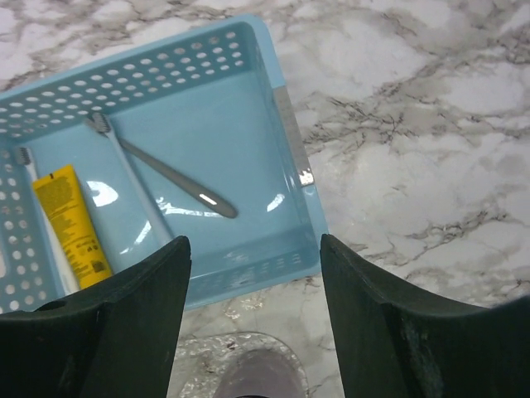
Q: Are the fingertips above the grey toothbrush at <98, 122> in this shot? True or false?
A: False
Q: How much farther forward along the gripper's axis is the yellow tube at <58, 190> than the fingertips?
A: 0.142 m
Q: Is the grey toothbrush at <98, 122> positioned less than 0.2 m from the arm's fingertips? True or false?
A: False
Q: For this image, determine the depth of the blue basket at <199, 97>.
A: 0.334 m
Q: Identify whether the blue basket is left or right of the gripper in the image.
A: Left
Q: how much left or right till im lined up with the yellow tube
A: 0.209 m left
